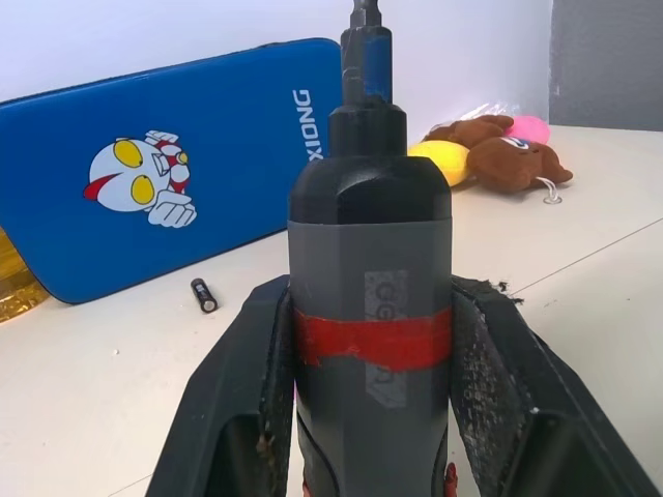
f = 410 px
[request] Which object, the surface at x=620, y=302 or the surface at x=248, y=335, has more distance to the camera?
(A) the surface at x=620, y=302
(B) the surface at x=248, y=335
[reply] (A)
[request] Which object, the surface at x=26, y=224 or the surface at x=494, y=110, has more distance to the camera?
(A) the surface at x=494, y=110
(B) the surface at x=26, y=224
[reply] (A)
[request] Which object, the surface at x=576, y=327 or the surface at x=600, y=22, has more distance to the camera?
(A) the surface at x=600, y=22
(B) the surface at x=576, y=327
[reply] (A)
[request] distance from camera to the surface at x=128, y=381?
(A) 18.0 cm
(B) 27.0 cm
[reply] (B)
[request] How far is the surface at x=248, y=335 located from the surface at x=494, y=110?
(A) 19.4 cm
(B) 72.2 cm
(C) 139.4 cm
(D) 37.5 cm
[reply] (B)
